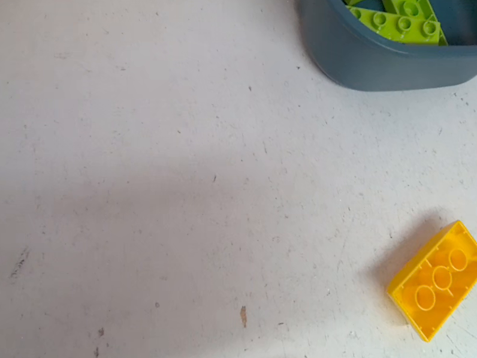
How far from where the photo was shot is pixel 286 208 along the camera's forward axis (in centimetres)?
23.4

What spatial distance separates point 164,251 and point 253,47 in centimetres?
13.0

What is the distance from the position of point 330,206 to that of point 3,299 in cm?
16.6

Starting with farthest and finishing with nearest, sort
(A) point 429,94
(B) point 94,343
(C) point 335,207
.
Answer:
(A) point 429,94, (C) point 335,207, (B) point 94,343

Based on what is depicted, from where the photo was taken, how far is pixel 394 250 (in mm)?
234

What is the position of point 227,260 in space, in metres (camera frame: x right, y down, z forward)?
(-0.004, 0.041, 0.222)

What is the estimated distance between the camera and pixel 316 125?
9.90 inches

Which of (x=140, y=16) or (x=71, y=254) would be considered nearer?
(x=71, y=254)

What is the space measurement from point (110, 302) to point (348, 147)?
0.508ft

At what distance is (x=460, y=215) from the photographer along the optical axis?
246mm

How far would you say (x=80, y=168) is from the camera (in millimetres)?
228

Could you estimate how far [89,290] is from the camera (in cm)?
21.3

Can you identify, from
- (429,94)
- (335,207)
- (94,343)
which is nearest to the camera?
(94,343)

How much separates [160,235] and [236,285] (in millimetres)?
46

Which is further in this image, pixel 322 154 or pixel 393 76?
pixel 322 154

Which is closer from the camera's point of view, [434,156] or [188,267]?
[188,267]

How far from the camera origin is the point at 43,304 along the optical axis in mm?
209

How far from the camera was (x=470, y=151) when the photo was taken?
0.260 metres

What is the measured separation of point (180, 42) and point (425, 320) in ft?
0.684

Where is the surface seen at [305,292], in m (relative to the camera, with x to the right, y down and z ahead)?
(0.039, 0.059, 0.222)

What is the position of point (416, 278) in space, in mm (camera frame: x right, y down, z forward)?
(102, 54, 214)

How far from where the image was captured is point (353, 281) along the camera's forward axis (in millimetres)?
226

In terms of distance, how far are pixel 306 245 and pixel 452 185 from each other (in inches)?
4.42
